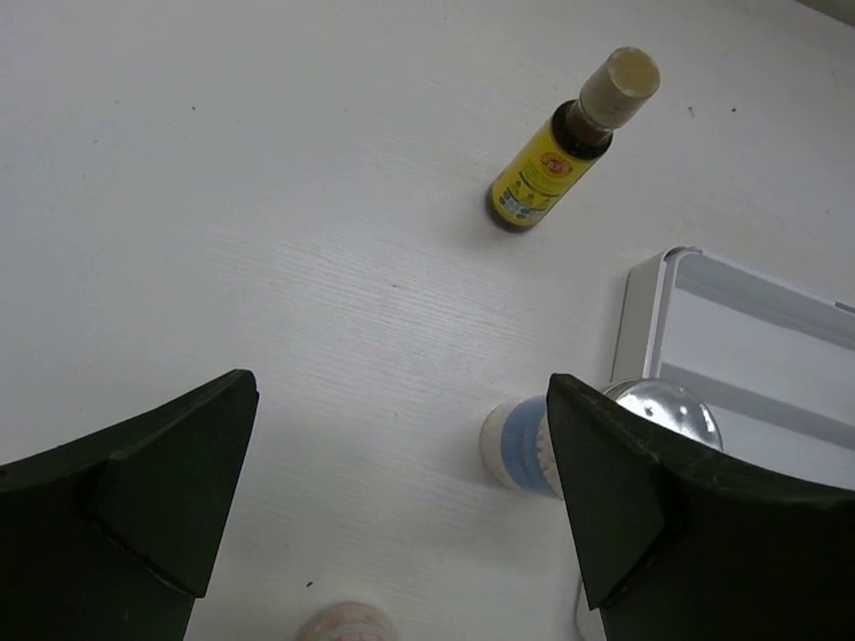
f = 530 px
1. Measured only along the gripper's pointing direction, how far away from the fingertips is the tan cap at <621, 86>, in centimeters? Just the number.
15.8
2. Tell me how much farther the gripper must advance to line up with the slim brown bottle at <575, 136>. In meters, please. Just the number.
0.174
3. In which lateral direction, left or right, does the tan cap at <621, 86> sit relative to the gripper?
right
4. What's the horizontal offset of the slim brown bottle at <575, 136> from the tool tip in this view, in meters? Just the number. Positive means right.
0.088
